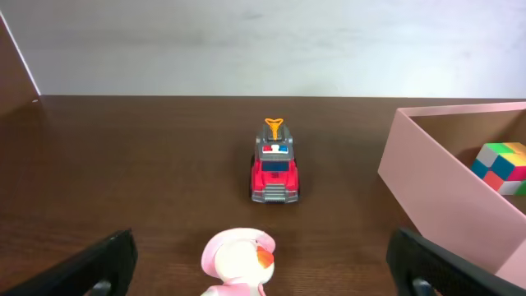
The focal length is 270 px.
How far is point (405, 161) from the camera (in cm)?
32.4
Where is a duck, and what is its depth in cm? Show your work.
Location: (238, 259)
Edge pixels: (200, 261), (274, 261)
Apparent size = 274 - 200 = 74 px
Real size ~ 6.9 cm
Distance = focal length * real size / apparent size = 270 * 6.9 / 74 = 25.2 cm
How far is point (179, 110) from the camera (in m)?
0.567
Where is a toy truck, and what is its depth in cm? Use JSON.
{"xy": [276, 168], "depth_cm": 32.1}
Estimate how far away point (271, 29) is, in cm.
55.0
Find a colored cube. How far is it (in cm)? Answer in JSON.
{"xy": [502, 164], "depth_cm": 33.5}
